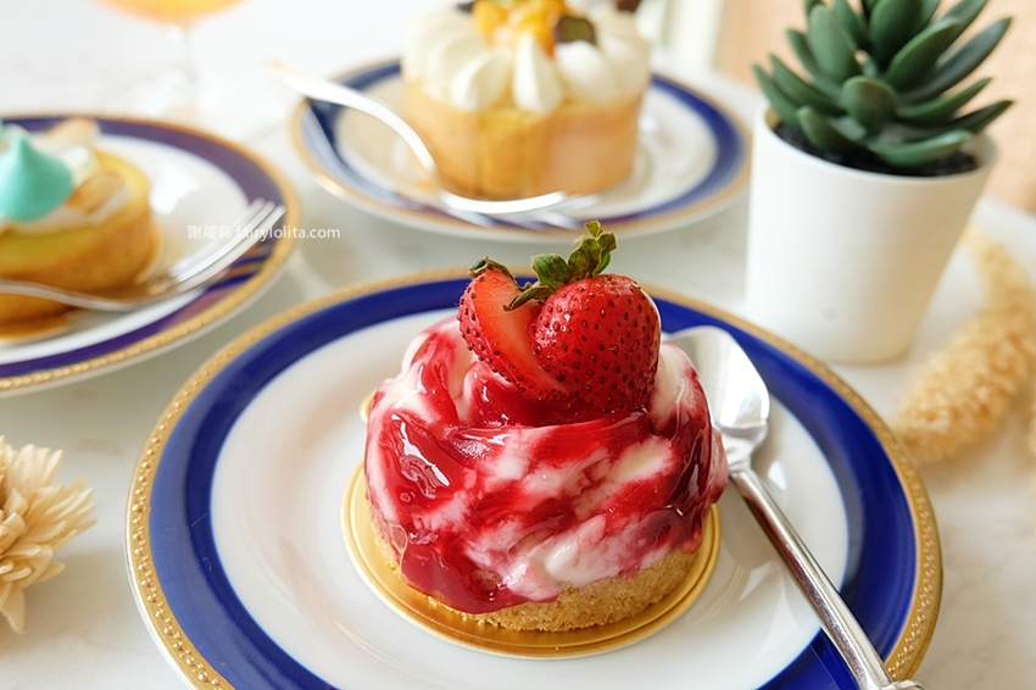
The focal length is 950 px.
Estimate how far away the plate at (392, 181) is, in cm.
39.6
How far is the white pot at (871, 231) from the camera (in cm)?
29.9
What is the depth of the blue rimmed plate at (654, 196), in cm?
39.6
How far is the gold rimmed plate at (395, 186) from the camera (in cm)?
39.6
